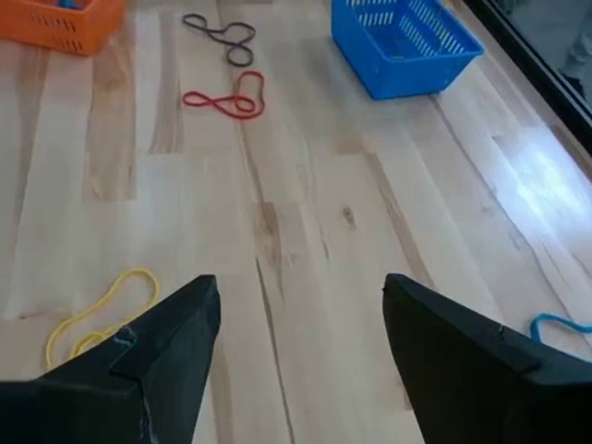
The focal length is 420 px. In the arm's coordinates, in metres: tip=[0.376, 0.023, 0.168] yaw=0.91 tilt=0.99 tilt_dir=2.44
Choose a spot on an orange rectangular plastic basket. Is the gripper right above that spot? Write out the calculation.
Orange rectangular plastic basket: at (31, 20)
Spot straight below the gripper: (269, 426)
Offset right in the image ≈ -0.238 m
Offset up in the image ≈ 0.351 m
Image right, in the arm's axes = (cos(yaw), sin(yaw)) = (cos(0.91), sin(0.91)) = (0.614, 0.790)
Image up, in the arm's axes = (-sin(yaw), cos(yaw)) = (-0.790, 0.614)
Move = offset right × image right + offset up × image up = -0.238 × (0.614, 0.790) + 0.351 × (-0.790, 0.614) = (-0.423, 0.027) m
Goal = tip + move = (0.376, 0.023) + (-0.423, 0.027) = (-0.047, 0.050) m
Length of the move = √((-0.423)² + 0.027²) = 0.424 m
Lined up (within 0.02 m)? 0.424 ≥ 0.02, so no
